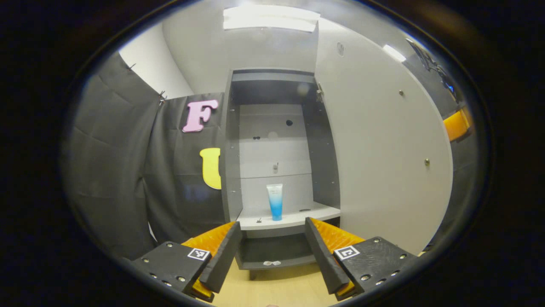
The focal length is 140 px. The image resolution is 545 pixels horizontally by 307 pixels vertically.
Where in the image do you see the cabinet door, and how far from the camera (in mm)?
(383, 149), 228 mm

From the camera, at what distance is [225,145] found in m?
0.39

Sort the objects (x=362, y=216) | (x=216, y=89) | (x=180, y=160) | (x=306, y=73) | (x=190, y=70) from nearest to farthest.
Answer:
(x=362, y=216), (x=306, y=73), (x=180, y=160), (x=190, y=70), (x=216, y=89)

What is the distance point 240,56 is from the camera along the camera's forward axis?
1.67 m

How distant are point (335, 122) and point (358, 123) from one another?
0.12 metres

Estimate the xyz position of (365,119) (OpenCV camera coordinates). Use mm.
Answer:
(241, -105, 278)

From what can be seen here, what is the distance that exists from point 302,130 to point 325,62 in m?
0.47

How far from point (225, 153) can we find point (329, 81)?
1.543 feet

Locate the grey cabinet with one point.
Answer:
[232,149]

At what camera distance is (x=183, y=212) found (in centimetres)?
77.2

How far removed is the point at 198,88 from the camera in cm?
234.3

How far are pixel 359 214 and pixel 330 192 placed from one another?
21.7 cm

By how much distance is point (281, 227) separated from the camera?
0.38m

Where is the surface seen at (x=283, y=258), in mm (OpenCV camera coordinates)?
(49, 485, 413)

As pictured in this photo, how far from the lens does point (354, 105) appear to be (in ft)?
1.02

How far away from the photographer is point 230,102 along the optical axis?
46.3 centimetres

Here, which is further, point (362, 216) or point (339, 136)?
point (339, 136)

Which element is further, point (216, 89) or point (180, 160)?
point (216, 89)

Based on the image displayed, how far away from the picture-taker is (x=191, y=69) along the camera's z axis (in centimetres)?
170.1
